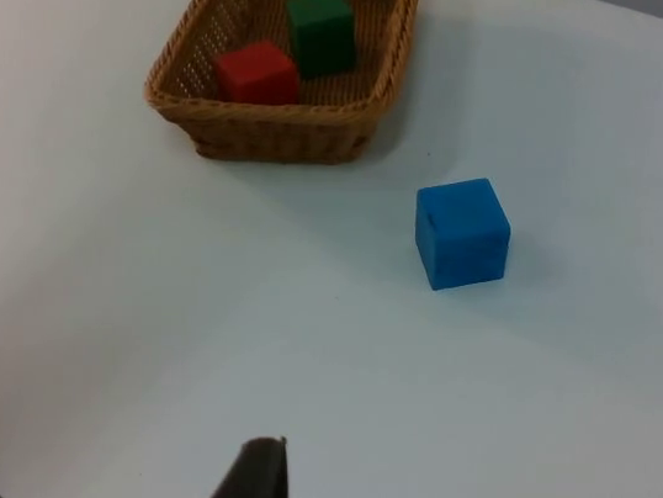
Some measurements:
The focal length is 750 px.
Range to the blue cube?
47.6 cm

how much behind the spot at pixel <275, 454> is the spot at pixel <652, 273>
39.6 cm

